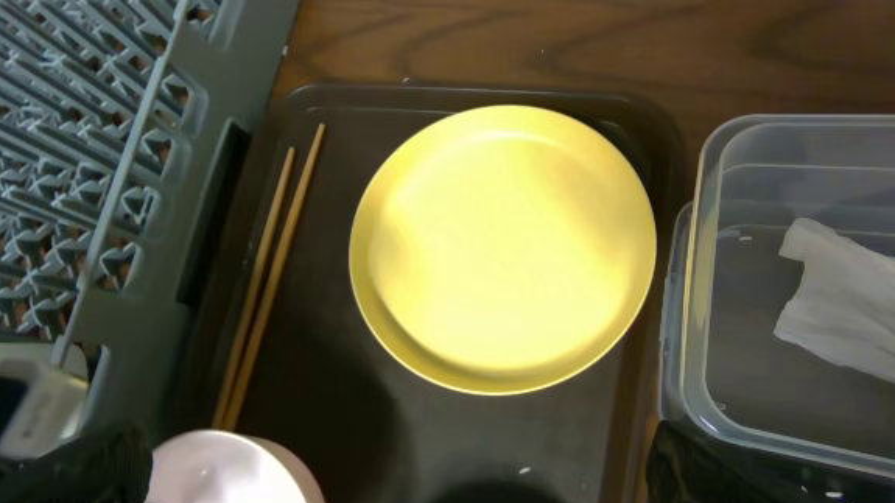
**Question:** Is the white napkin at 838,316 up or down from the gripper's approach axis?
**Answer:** down

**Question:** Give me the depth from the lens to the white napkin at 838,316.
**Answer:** roughly 9.7 inches

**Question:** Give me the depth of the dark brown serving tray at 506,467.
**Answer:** roughly 11.6 inches

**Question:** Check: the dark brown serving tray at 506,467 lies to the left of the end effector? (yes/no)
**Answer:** no

